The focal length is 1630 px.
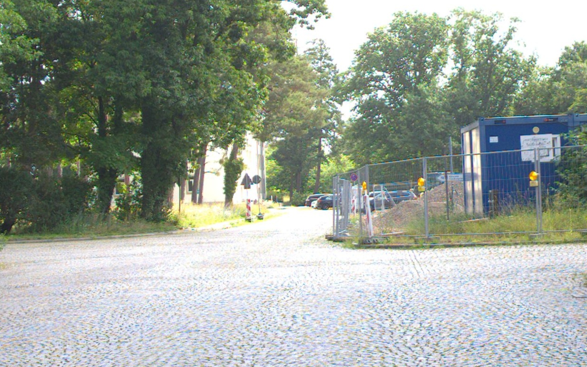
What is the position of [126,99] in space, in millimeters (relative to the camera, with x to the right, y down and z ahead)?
(-7916, -3966, 77555)

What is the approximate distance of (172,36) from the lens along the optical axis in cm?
7198

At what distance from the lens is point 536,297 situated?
22.5 metres

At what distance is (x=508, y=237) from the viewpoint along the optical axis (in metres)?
36.4

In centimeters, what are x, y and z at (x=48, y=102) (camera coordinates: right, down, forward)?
(-1080, -355, 7231)

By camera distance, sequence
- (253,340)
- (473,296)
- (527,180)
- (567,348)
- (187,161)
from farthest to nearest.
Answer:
(187,161) > (527,180) > (473,296) > (253,340) > (567,348)

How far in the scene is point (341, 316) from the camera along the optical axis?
741 inches

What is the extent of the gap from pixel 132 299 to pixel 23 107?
51.6 meters

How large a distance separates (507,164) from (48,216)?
34.3 meters

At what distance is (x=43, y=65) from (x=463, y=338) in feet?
191

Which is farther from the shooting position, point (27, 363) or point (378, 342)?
point (378, 342)

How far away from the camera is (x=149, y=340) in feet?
54.1

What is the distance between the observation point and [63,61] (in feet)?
239

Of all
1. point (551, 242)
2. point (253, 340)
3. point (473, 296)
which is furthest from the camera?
point (551, 242)

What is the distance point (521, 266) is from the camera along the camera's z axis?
2911cm

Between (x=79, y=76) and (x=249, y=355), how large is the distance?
196 feet

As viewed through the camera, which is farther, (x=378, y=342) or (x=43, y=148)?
(x=43, y=148)

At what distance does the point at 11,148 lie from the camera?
72.5 meters

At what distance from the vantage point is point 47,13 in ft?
230

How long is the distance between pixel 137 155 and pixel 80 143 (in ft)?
8.46

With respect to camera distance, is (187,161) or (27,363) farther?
(187,161)

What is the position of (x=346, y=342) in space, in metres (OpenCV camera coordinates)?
(0.51, 1.54, 15.82)

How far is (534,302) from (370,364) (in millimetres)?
8111
